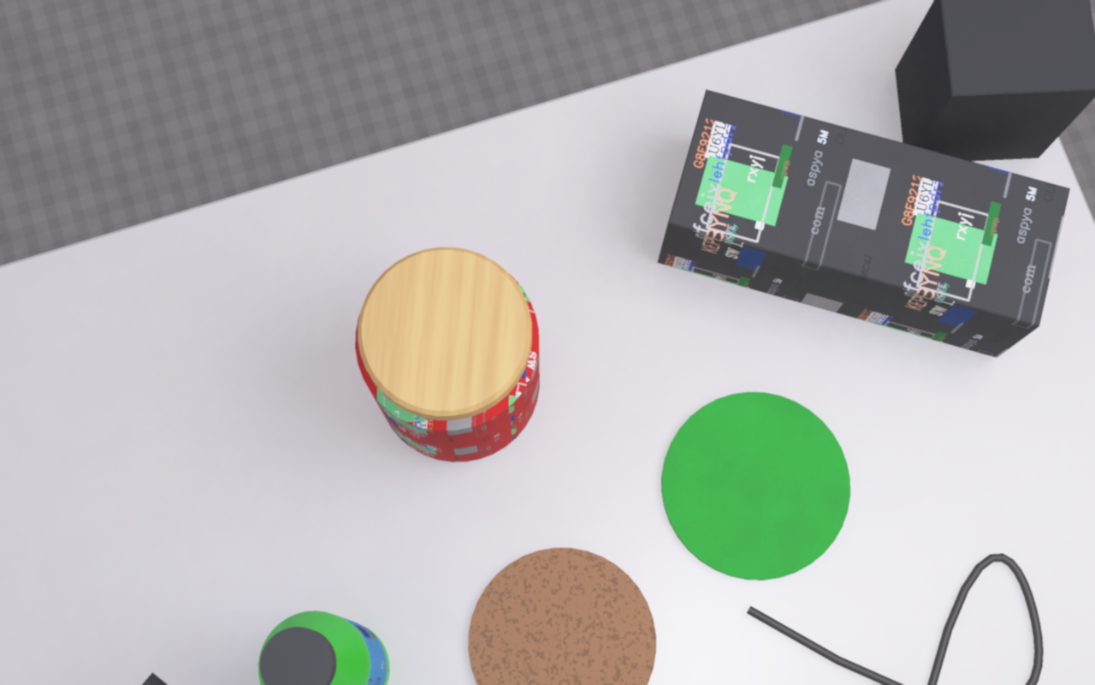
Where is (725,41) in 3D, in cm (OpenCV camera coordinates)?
(20.5, -34.8, 175.0)

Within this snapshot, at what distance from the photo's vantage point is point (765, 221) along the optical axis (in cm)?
74.5

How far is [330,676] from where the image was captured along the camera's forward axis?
2.041 feet

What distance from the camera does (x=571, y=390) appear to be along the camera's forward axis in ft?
2.621

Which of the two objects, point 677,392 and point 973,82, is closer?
point 973,82

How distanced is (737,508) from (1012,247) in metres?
0.189

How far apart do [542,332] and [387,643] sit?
180mm

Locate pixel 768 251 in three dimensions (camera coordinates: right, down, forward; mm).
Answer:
(108, -45, 742)

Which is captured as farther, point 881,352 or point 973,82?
point 881,352

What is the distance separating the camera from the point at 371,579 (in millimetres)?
776

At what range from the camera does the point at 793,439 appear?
789 millimetres

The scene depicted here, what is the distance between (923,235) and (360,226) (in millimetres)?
296

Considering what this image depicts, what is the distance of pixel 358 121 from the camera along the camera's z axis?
1727 mm

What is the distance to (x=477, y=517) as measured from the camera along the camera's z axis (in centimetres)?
78.4

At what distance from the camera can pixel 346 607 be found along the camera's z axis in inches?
30.44

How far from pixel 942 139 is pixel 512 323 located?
266 mm
